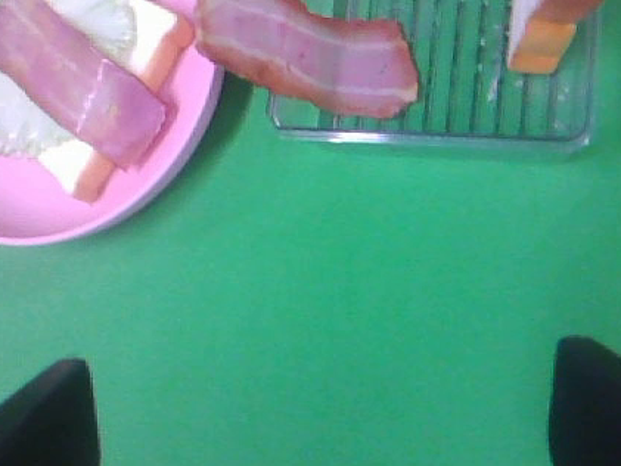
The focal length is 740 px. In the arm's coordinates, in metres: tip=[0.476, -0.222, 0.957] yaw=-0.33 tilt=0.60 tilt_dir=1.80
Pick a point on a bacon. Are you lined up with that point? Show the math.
Bacon: at (350, 67)
Where the gripper would land if lowered vertically: (467, 341)
Error right in the image ≈ -0.052 m
Error up in the image ≈ 0.129 m
Image right, in the arm's axes = (cos(yaw), sin(yaw)) = (cos(-0.33), sin(-0.33)) = (0.946, -0.324)
Image up, in the arm's axes = (-sin(yaw), cos(yaw)) = (0.324, 0.946)
Move = error right × image right + error up × image up = -0.052 × (0.946, -0.324) + 0.129 × (0.324, 0.946) = (-0.007, 0.139) m
Target = tip + move = (0.476, -0.222) + (-0.007, 0.139) = (0.469, -0.083) m
Distance to move = √((-0.007)² + 0.139²) = 0.139 m
Lined up (within 0.02 m)? 0.139 ≥ 0.02, so no
